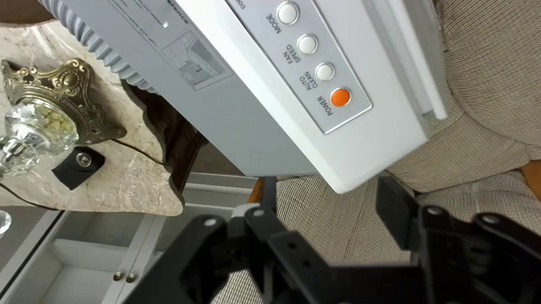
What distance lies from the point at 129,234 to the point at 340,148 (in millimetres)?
1416

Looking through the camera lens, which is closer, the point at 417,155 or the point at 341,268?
the point at 341,268

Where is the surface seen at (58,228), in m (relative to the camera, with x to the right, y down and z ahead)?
(-0.955, 0.333, 1.388)

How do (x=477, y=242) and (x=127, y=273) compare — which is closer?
(x=477, y=242)

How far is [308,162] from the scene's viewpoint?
32.6 cm

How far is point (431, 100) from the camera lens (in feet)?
0.871

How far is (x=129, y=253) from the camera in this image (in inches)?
51.81

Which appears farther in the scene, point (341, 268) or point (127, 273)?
point (127, 273)

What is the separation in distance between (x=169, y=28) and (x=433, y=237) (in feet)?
0.761

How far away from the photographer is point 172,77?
0.953ft

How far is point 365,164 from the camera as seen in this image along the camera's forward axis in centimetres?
29.3

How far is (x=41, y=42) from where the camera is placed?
53.3 cm

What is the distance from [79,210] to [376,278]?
3.323 ft

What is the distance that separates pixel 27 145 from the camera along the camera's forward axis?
51.9cm

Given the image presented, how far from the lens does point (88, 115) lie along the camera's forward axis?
579mm

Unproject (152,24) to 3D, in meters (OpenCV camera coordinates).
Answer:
(-0.095, -0.103, 0.246)

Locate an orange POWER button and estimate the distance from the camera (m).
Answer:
(340,96), 0.246 m

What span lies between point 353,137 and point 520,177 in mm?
752
